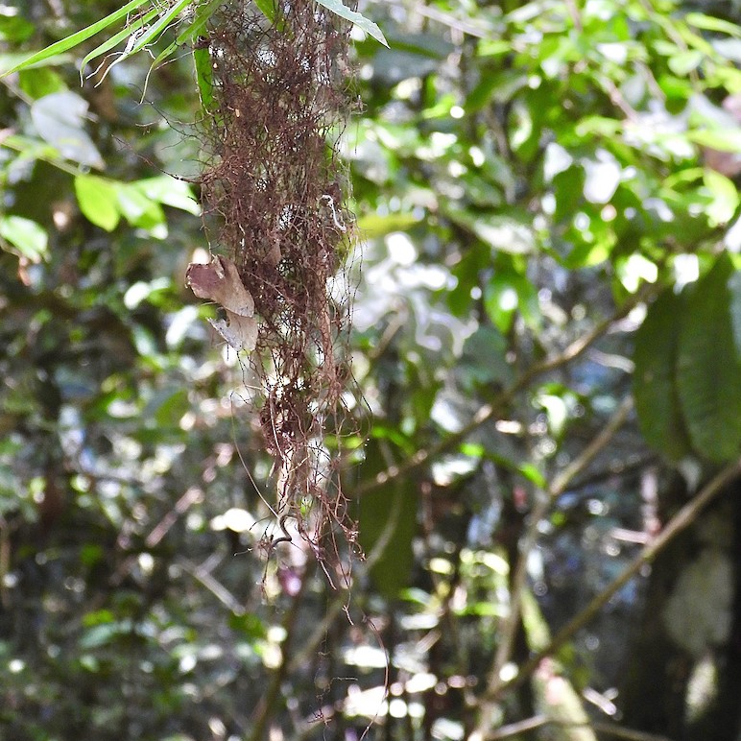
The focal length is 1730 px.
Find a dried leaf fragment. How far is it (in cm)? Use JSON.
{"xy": [229, 299], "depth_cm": 118.4}
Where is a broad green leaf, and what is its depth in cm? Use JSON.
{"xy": [660, 377], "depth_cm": 194.9}
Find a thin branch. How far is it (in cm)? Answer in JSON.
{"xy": [507, 394], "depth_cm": 195.4}
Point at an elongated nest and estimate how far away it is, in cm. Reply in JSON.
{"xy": [282, 190], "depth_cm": 124.4}
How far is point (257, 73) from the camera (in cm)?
124.4
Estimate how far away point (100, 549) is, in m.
2.501
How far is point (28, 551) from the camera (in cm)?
231.2
